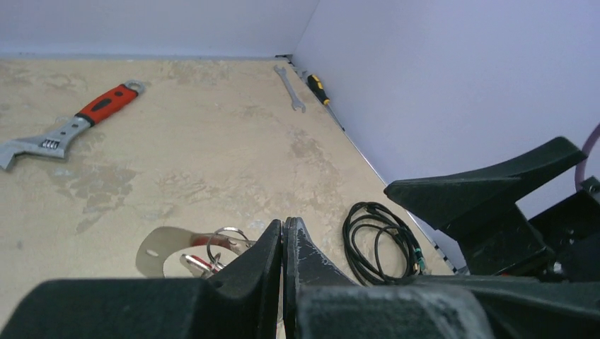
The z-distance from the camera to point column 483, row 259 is 20.7 centimeters.
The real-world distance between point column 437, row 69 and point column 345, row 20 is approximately 27.6 centimeters.
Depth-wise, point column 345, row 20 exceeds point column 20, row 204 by 38.5 centimeters.
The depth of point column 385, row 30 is 68.6 centimeters.
